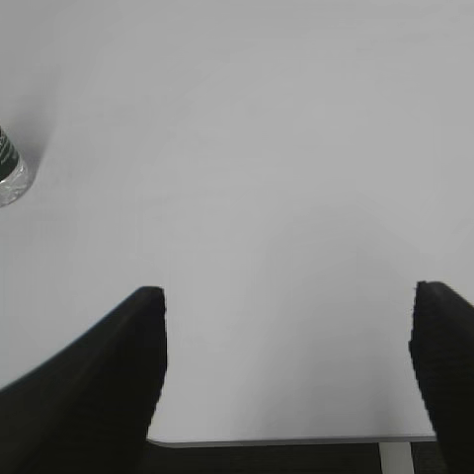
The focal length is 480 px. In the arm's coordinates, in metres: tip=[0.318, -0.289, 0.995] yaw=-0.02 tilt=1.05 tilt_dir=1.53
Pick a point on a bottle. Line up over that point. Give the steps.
Bottle: at (4, 180)
Where the gripper would land: (272, 470)
Gap right in the picture ~ -0.217 m
Gap up in the picture ~ 0.209 m
Picture right, in the arm's axes = (cos(yaw), sin(yaw)) = (cos(-0.02), sin(-0.02)) = (1.000, -0.020)
Picture up, in the arm's axes = (-sin(yaw), cos(yaw)) = (0.020, 1.000)
Move = gap right * picture right + gap up * picture up = -0.217 * (1.000, -0.020) + 0.209 * (0.020, 1.000) = (-0.213, 0.213) m
New position = tip + move = (0.318, -0.289) + (-0.213, 0.213) = (0.105, -0.076) m
Length of the move = sqrt((-0.213)**2 + 0.213**2) = 0.301 m
Lined up to begin with (within 0.02 m)? 0.301 >= 0.02, so no
